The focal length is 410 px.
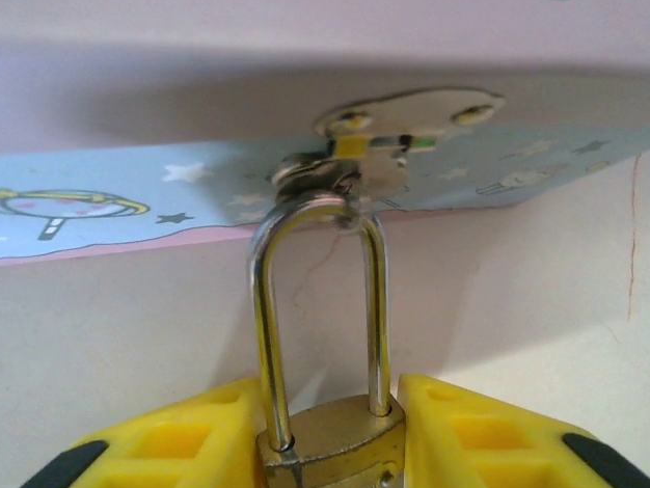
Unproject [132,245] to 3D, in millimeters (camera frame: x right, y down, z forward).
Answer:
(-42, 0, 89)

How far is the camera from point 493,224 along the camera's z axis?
4.91 inches

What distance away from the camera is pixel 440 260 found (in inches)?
4.59

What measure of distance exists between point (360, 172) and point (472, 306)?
71 millimetres

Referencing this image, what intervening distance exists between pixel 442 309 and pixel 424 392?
0.124 ft

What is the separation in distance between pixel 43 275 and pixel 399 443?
3.23 inches

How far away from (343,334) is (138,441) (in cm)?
5.2

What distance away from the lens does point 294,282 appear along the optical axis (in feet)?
0.34

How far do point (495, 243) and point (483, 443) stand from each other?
6.7cm

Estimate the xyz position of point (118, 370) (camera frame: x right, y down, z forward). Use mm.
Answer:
(-44, 27, 87)

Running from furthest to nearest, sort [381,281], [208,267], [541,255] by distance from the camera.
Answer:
[541,255] → [208,267] → [381,281]

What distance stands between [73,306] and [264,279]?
51 millimetres

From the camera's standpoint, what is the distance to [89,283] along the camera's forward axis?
0.09 metres

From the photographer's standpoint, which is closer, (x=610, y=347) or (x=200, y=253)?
(x=200, y=253)

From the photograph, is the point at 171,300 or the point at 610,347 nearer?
the point at 171,300

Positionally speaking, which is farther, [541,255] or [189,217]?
[541,255]

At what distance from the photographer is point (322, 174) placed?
2.37 inches

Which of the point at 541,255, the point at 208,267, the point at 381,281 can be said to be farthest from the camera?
the point at 541,255

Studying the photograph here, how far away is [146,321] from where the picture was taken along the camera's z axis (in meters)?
0.09

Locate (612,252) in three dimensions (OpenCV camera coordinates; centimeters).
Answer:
(9.8, 0.3, 13.8)

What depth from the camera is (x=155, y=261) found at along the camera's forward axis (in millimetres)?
94

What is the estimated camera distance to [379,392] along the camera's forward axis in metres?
0.08

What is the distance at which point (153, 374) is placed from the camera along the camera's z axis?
0.09 m
